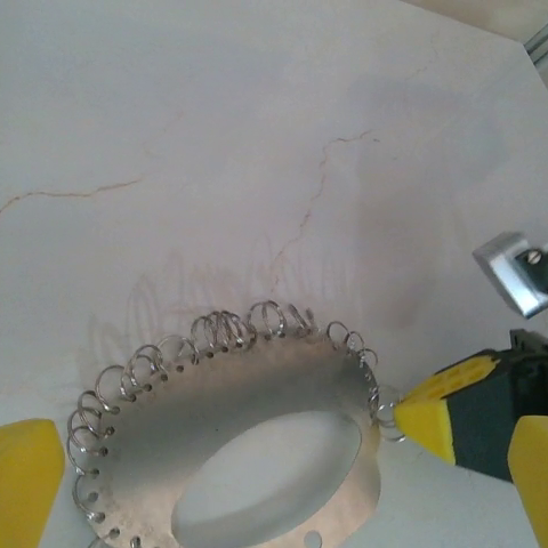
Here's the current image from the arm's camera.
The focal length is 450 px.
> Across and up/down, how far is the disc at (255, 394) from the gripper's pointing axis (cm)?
Left: 1.6 centimetres, down: 10.3 centimetres
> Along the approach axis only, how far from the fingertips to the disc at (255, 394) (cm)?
About 13.3 centimetres
